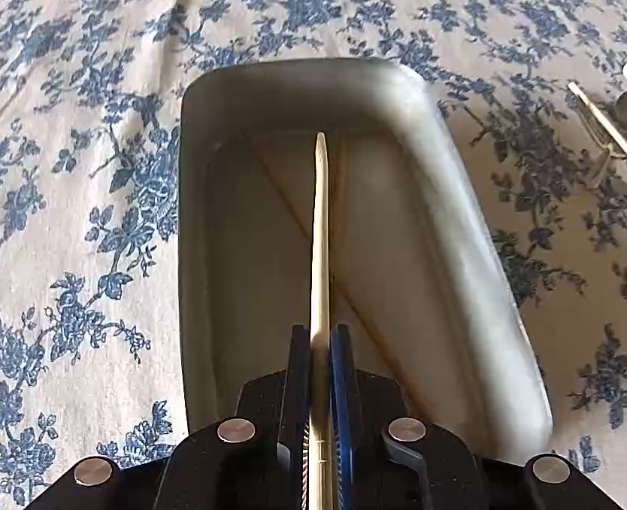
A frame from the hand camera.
Question: Which is nearer to us in this shot, the table at <21, 165> or the grey metal tray at <457, 195>?
Answer: the grey metal tray

Question: Please compute the straight-line distance between the table at <21, 165> and the spot at pixel <1, 92>.
Answer: around 4 inches

Question: Please tell me the depth of the spot at pixel <1, 92> as seen from the camera.
Answer: around 11 inches

Question: Which is nearer to the camera, would you say: the spot at pixel <265, 504> or the spot at pixel <18, 74>?
Answer: the spot at pixel <265, 504>

